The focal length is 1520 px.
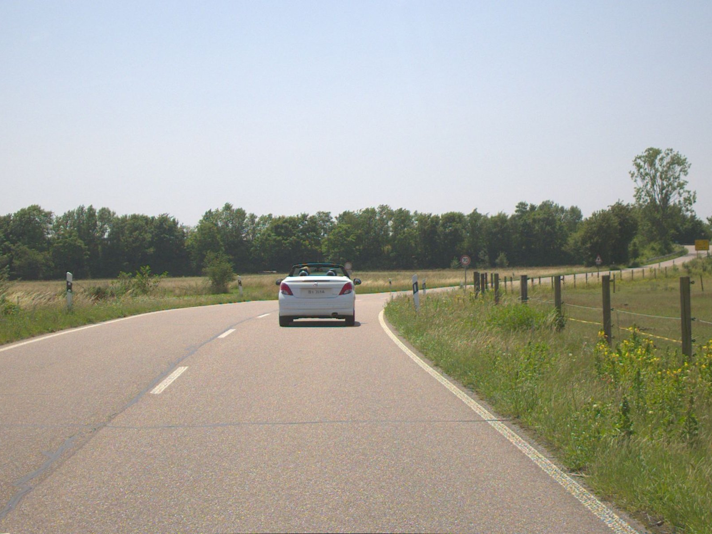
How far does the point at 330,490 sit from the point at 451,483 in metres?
0.84

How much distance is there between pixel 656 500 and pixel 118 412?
7083 mm

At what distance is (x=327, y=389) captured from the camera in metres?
17.0

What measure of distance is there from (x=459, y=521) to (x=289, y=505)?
108cm

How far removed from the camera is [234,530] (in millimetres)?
8241

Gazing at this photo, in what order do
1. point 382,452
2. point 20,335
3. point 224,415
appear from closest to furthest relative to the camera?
point 382,452 → point 224,415 → point 20,335

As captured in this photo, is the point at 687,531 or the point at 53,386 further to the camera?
the point at 53,386

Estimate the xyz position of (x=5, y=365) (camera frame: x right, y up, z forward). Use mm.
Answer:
(-4773, -1332, 20687)

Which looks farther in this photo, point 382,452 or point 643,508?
point 382,452

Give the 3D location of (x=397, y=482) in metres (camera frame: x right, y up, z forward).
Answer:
(0.27, -1.40, 10.01)

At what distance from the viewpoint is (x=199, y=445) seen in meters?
12.0

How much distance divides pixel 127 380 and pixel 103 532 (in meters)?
9.89

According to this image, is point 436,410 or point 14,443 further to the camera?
point 436,410

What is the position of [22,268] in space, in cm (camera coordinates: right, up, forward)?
(-1570, -6, 7160)

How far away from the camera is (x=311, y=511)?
898cm

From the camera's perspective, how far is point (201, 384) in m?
17.4

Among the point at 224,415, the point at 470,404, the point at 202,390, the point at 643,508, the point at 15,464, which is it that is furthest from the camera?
the point at 202,390

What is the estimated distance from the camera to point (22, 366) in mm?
20262

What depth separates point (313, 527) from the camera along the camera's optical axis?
27.5 feet

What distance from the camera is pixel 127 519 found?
8567mm

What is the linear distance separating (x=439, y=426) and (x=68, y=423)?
10.8 ft

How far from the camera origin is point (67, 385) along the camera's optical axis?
1741 centimetres

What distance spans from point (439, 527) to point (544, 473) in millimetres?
2317
